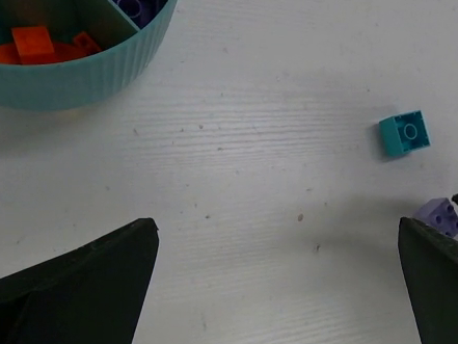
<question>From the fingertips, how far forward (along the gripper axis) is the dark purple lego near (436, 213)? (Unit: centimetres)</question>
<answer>Roughly 11.2cm ahead of the tips.</answer>
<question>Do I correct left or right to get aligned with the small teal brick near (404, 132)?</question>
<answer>right</answer>
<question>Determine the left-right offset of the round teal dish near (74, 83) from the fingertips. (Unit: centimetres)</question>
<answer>9.5cm to the left, approximately.</answer>
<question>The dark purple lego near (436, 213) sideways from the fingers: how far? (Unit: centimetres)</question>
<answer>12.9cm to the right, more or less.</answer>
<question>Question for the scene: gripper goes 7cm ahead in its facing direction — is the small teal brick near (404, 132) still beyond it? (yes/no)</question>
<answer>yes</answer>
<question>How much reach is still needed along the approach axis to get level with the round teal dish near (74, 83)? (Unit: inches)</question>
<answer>About 2.9in.</answer>
